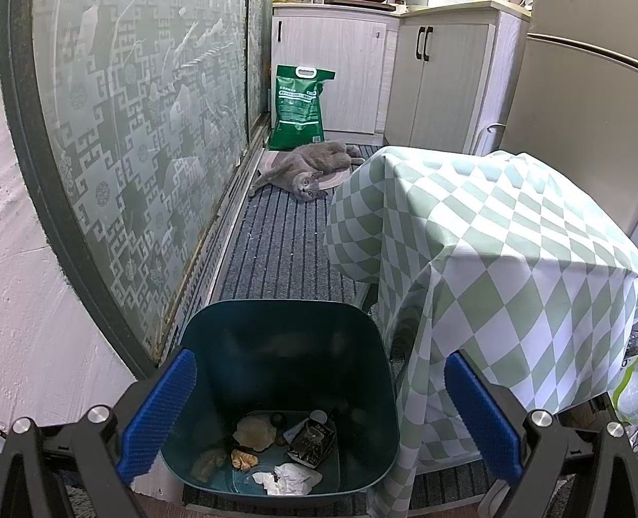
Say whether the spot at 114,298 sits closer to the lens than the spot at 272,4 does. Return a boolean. true
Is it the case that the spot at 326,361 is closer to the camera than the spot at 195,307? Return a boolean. true
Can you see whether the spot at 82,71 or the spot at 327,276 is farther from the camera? spot at 327,276
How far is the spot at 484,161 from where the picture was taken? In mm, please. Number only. 304
